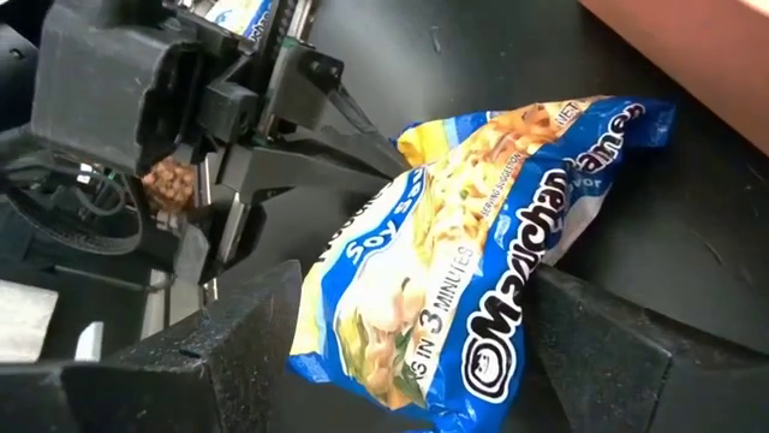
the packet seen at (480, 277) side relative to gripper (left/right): Right.
